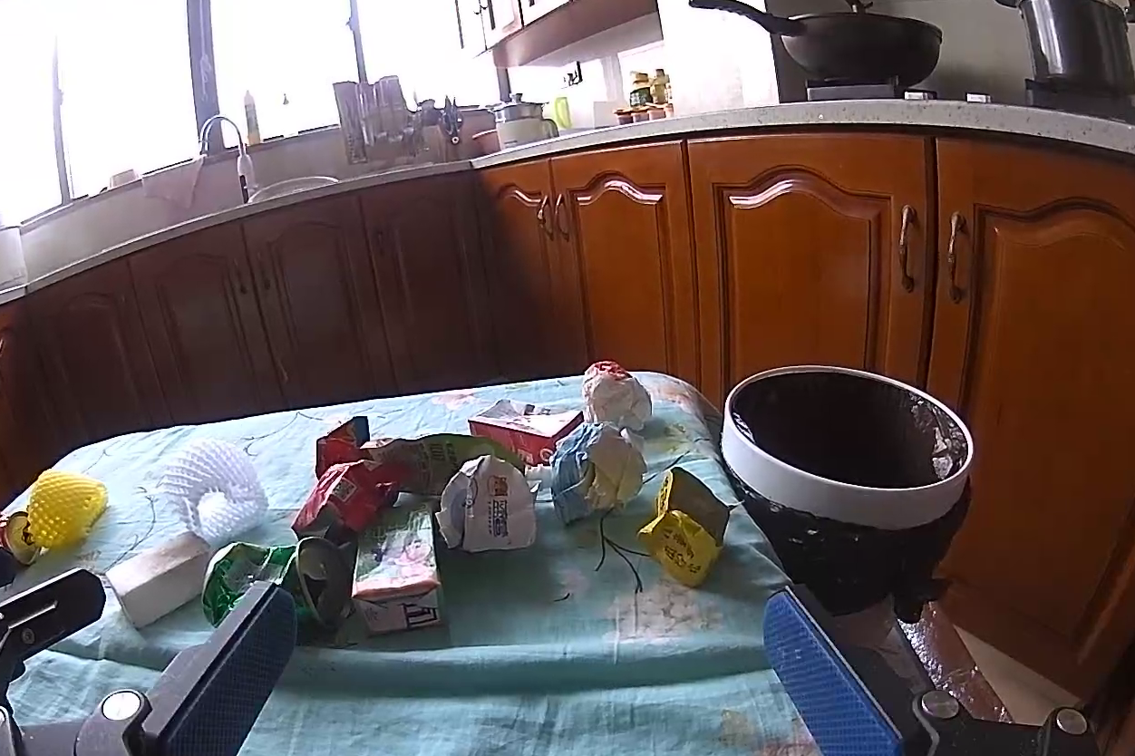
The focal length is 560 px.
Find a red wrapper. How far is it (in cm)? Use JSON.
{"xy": [352, 491], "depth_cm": 32.4}
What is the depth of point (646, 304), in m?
1.086
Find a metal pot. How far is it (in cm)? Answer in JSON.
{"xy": [856, 45], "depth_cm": 64.3}
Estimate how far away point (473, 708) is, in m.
0.224
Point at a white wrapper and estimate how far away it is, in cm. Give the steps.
Location: (488, 504)
Edges: (481, 456), (488, 549)
Size in pixels = √((488 − 481)² + (549 − 456)²) = 93 px
True size ≈ 5.2 cm
Distance = focal length × true size / size in pixels = 560 × 5.2 / 93 = 31.3 cm
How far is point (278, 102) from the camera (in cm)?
164.5
